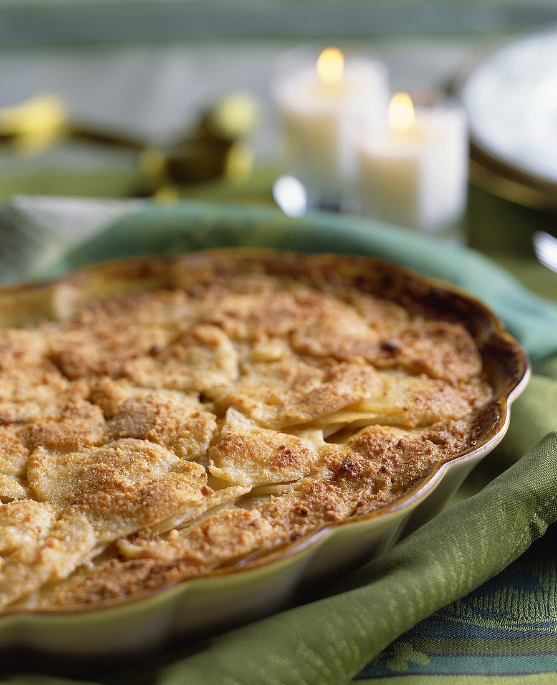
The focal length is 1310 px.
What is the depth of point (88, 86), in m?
0.752
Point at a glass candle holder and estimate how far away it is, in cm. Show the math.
Location: (327, 117)
Edge pixels: (321, 206), (332, 48)
Size in pixels = √((332 - 321)² + (206 - 48)²) = 158 px
Actual size ≈ 7.2 cm
Depth = focal length × actual size / size in pixels = 1310 × 7.2 / 158 = 59.7 cm
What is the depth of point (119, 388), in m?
0.426
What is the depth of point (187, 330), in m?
0.452
